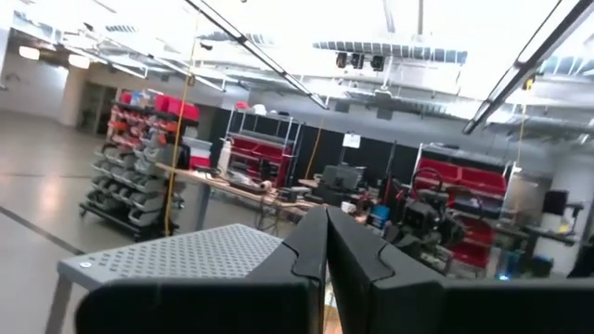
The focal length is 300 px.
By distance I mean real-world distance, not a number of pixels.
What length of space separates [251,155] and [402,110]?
2293mm

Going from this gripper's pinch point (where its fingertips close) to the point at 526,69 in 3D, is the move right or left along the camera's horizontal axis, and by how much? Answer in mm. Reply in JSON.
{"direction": "right", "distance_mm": 2401}

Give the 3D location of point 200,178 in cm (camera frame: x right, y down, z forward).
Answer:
(-78.9, 7.0, 240.6)

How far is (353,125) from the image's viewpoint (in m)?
4.525

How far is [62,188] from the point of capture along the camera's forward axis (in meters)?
3.601

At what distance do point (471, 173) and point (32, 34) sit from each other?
21.293 feet

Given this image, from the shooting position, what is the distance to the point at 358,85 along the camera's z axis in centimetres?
448.3

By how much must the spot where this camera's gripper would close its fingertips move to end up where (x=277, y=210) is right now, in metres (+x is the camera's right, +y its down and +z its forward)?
(-0.177, 0.281, 2.129)

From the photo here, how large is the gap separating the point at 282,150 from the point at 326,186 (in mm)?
1778

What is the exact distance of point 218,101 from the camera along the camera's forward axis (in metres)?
4.792

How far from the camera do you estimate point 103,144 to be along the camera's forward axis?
314.3 cm

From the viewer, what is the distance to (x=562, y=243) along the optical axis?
10.588 ft

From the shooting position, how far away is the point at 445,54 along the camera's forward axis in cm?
358.6

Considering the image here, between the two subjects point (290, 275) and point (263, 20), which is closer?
point (290, 275)

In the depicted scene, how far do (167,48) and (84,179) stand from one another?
7.557 ft

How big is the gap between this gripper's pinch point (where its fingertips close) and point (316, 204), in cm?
229.3

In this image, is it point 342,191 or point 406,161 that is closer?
point 342,191

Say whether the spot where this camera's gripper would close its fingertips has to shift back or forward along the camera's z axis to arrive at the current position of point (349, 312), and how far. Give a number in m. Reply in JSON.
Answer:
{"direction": "back", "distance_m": 0.033}

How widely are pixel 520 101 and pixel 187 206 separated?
4295mm

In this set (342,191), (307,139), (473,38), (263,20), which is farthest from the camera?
(307,139)

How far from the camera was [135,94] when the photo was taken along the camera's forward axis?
297.6 centimetres

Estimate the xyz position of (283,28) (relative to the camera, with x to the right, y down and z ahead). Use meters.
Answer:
(-0.212, -1.891, 4.000)

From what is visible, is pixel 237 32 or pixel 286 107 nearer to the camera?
pixel 237 32

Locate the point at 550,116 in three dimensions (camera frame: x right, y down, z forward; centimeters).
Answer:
(325.2, -69.1, 384.6)

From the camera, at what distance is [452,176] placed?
3922 mm

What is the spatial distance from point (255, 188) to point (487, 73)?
337.0 cm

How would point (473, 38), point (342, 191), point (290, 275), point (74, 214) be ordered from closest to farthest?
point (290, 275) → point (342, 191) → point (74, 214) → point (473, 38)
